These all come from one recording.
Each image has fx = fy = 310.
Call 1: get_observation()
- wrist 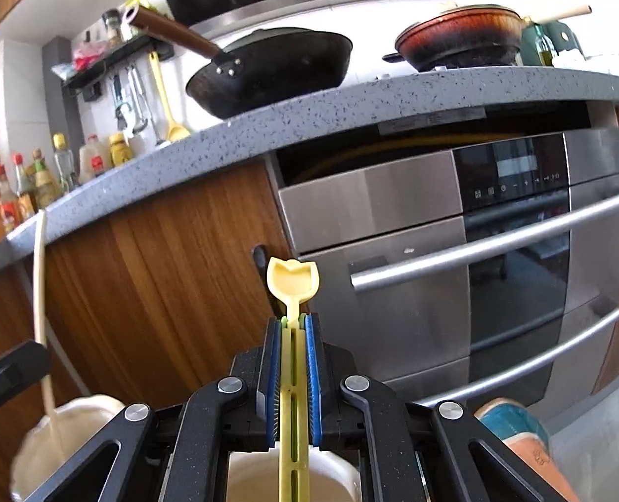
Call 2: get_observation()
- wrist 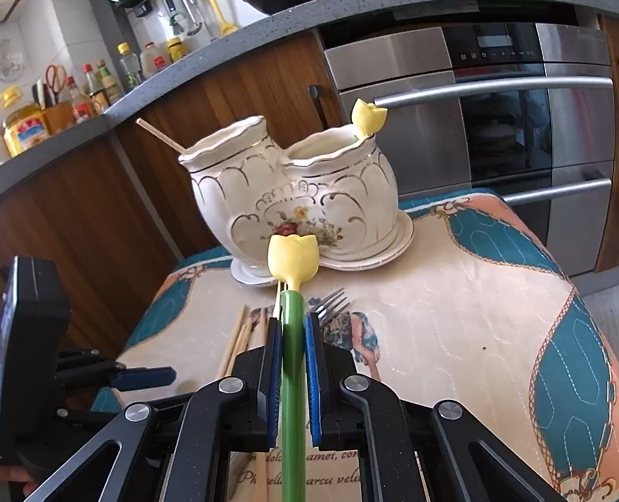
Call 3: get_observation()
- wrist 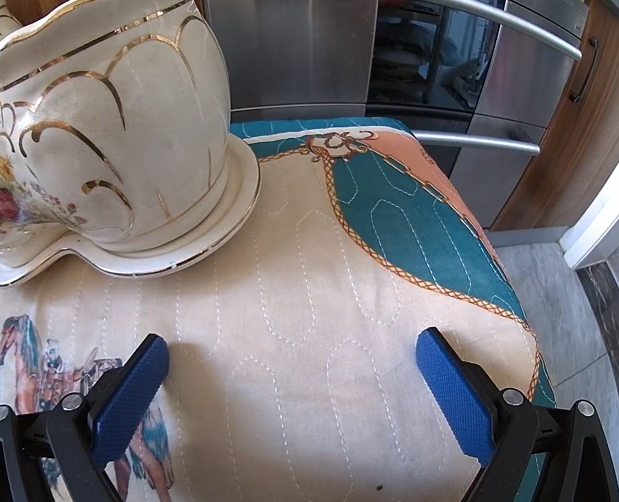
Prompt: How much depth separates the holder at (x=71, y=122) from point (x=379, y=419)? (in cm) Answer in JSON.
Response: {"value_cm": 4.0}

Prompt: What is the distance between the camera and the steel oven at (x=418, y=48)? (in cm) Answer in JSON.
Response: {"value_cm": 32.3}

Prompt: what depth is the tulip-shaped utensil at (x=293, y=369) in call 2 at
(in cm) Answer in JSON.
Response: {"value_cm": 11.1}

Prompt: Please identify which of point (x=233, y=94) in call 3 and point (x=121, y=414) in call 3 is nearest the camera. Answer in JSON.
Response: {"value": "point (x=121, y=414) in call 3"}

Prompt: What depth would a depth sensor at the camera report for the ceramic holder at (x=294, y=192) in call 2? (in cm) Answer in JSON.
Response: {"value_cm": 23.4}

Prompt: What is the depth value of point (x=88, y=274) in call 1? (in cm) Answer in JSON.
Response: {"value_cm": 35.2}

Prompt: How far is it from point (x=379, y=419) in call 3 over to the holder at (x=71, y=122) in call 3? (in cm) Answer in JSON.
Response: {"value_cm": 13.2}

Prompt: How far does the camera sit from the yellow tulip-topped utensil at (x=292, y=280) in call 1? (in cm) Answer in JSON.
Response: {"value_cm": 14.3}

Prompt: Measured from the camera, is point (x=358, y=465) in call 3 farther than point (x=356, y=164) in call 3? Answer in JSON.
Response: {"value": false}

